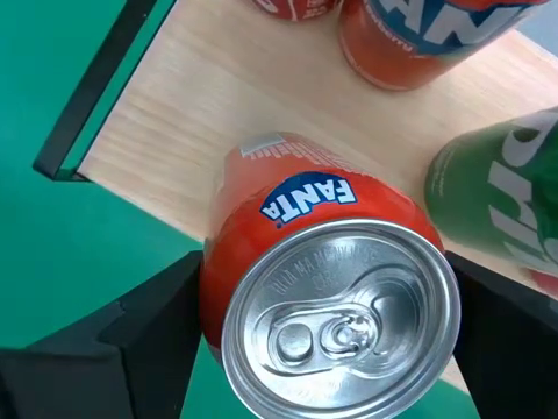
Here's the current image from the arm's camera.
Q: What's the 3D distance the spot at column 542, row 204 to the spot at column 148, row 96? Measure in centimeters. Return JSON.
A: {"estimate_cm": 18.6}
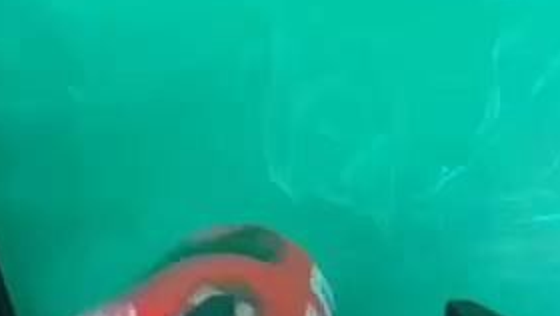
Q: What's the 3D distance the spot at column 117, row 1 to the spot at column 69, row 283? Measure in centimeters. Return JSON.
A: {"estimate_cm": 10.5}
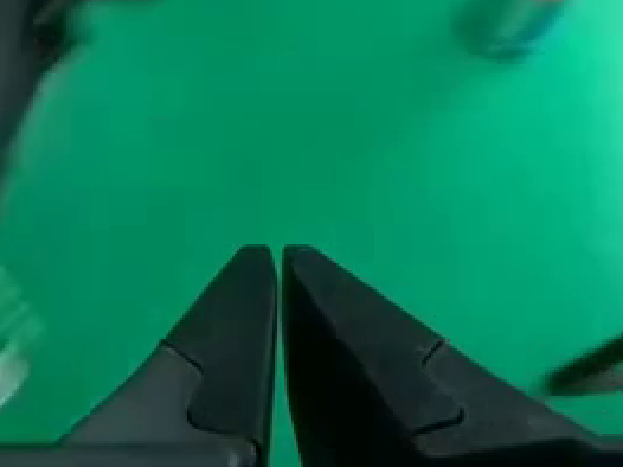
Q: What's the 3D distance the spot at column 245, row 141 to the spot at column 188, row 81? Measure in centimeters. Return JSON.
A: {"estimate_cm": 5.1}
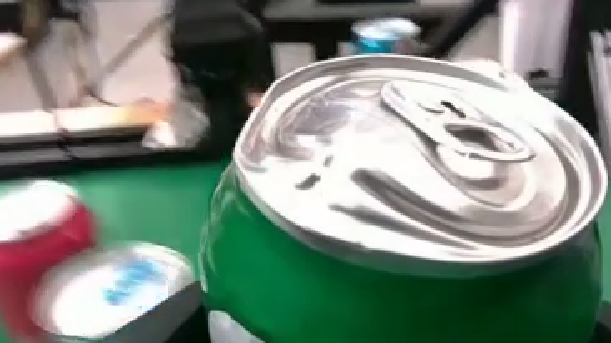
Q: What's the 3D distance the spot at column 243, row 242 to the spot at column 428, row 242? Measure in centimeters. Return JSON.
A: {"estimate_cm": 2.5}
